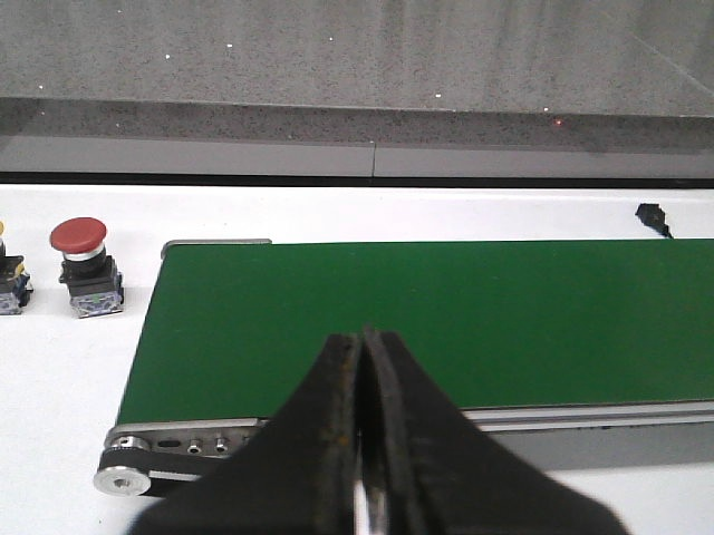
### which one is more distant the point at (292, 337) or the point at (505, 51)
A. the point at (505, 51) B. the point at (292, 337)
A.

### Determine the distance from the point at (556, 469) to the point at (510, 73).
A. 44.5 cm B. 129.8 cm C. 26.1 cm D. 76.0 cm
A.

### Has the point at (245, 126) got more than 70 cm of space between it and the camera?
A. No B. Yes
A.

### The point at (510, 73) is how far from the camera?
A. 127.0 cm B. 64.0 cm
B.

